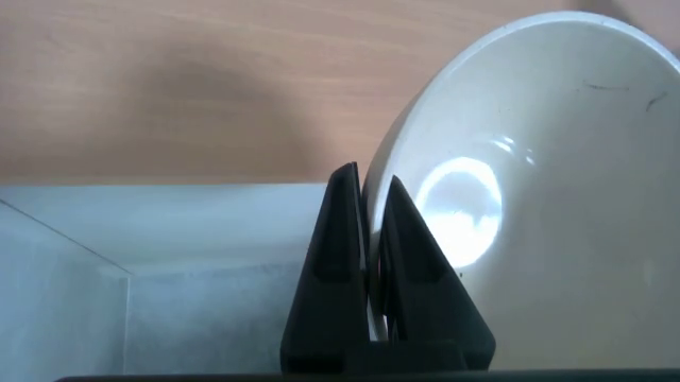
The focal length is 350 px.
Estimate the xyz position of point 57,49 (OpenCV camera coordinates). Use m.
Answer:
(-0.169, -0.088, 0.206)

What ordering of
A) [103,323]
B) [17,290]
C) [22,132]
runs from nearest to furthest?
[22,132] < [17,290] < [103,323]

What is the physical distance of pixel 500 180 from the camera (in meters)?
0.174

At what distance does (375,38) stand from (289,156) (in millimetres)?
148

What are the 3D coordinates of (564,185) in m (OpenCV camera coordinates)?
(0.111, -0.005, 0.168)

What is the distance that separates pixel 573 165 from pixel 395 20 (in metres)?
0.227

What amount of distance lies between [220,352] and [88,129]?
833mm

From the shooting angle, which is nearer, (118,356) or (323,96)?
(323,96)

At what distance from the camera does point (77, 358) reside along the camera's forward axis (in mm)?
611

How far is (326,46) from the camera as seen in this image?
281 millimetres

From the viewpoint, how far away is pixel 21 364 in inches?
17.72

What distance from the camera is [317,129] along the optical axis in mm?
247

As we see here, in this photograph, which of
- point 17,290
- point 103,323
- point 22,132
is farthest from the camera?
point 103,323

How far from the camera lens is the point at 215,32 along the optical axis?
249 mm

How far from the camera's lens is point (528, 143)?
166 millimetres

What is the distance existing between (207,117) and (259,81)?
0.158ft

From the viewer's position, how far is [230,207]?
0.939 ft

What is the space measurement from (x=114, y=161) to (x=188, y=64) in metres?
0.083

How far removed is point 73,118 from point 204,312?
0.810m

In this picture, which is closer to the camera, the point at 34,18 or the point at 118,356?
the point at 34,18

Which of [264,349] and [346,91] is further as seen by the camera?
[264,349]

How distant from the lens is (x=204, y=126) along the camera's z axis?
0.719 feet

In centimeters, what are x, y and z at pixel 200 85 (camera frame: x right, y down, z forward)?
(-9.2, -7.3, 22.9)
